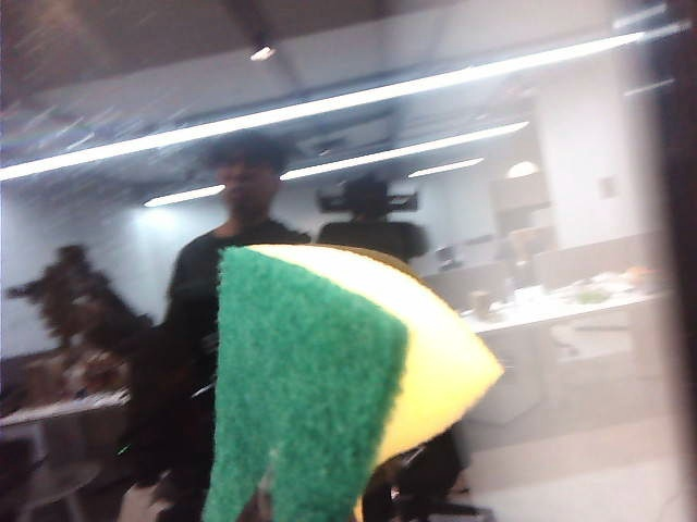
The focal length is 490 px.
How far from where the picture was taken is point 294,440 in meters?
0.086

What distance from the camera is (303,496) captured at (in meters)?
0.081

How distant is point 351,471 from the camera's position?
0.263ft
